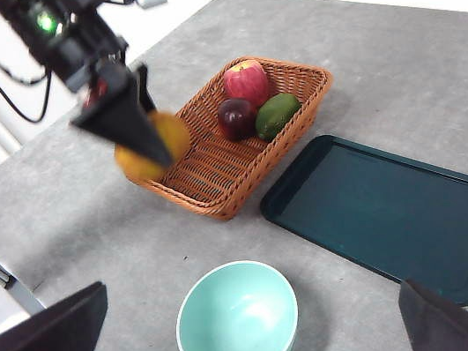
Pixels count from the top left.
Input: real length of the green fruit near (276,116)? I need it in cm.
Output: Along its longest axis, the green fruit near (276,116) measures 7.6 cm.
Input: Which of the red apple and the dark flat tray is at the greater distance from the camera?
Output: Depth comparison of the red apple and the dark flat tray: the farther is the red apple.
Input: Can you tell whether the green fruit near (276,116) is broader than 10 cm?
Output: No
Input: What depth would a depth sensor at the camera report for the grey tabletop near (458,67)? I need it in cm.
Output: Seen from the camera, the grey tabletop lies at a depth of 60.6 cm.
